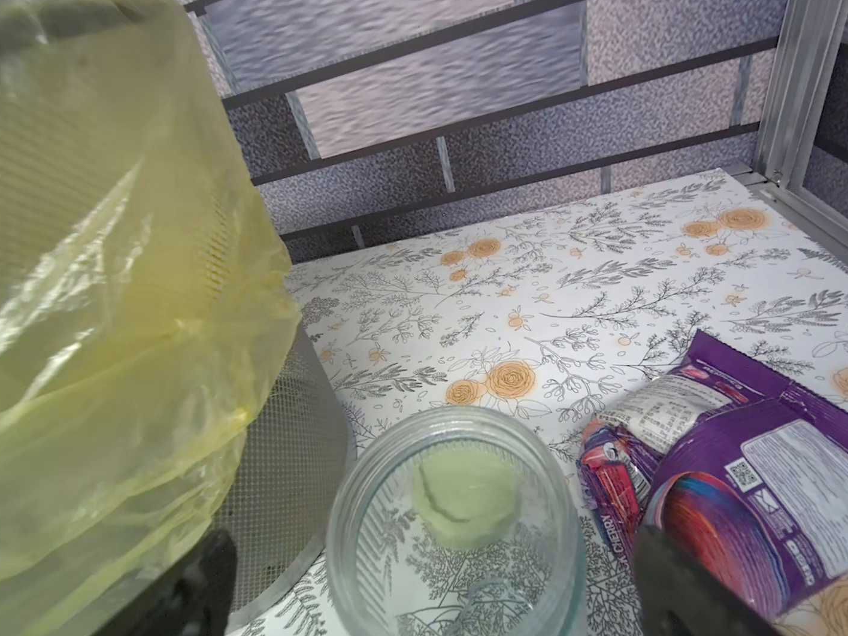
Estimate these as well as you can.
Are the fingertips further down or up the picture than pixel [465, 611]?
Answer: up
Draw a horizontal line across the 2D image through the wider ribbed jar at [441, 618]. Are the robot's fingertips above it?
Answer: yes
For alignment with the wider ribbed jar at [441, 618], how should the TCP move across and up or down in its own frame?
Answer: right 6 millimeters; down 147 millimeters
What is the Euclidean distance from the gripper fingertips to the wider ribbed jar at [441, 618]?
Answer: 162 millimeters
